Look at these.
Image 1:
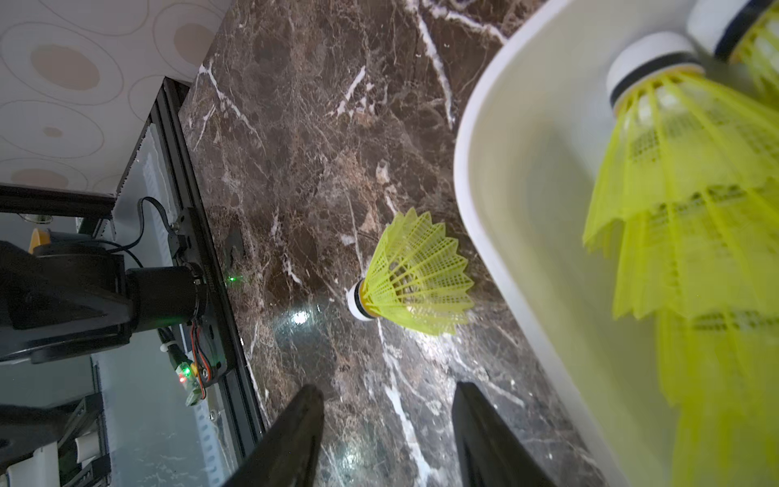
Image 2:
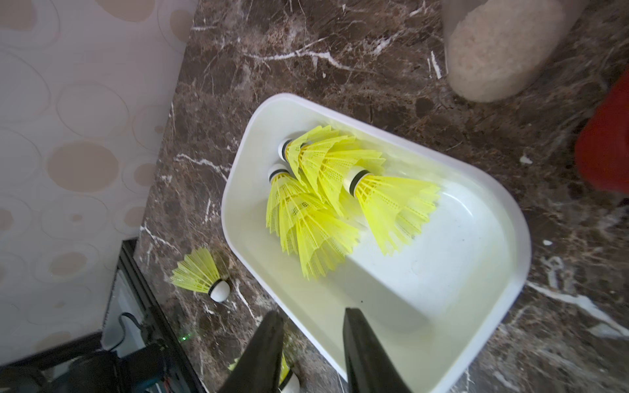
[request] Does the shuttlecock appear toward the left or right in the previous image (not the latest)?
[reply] right
